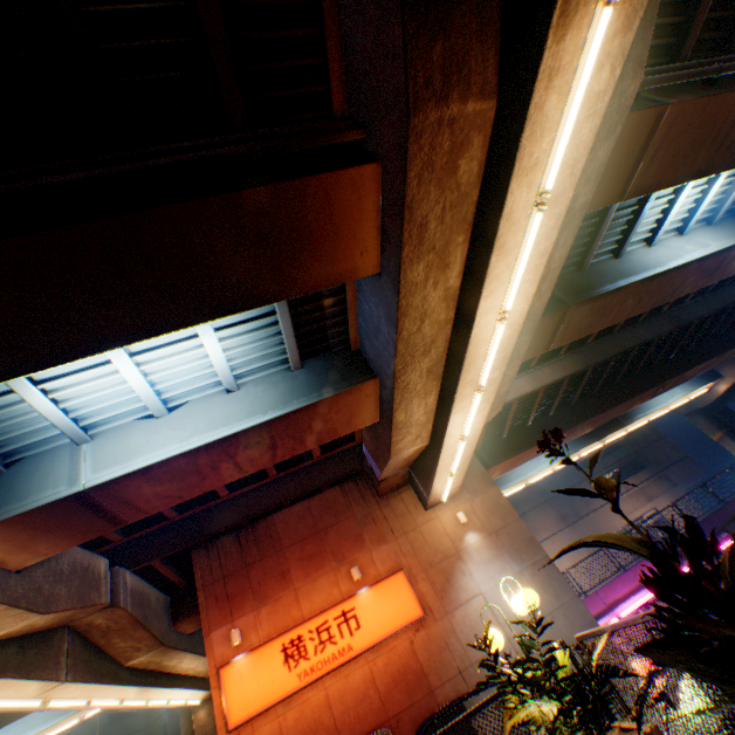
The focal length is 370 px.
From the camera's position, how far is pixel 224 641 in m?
12.6

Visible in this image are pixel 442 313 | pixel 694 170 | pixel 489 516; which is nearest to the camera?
pixel 442 313

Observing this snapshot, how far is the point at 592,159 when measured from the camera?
6874mm

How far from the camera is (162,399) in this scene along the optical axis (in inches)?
368

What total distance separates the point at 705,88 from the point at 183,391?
14392 mm

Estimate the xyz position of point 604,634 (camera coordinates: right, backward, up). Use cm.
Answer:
(290, -457, -327)

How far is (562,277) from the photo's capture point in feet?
42.4

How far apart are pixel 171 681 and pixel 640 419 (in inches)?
1337

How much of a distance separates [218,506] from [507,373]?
12675mm

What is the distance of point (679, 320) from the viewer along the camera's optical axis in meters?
22.8

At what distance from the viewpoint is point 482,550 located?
1430 centimetres

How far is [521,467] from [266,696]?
20361mm

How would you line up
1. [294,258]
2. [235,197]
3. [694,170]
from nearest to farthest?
[235,197]
[294,258]
[694,170]

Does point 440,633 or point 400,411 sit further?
point 440,633

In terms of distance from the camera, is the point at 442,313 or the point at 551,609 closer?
the point at 442,313

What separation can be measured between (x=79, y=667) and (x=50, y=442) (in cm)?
839

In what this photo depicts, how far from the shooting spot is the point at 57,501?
811 centimetres

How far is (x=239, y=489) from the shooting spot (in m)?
13.7

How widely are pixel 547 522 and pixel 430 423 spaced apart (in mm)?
35503

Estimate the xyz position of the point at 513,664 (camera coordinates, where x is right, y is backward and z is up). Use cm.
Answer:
(181, -464, -368)

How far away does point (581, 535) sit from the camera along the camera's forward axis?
38.2 meters

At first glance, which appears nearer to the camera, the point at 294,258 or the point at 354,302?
the point at 294,258

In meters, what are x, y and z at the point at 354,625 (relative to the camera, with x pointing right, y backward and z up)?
(-0.45, -12.65, -8.70)
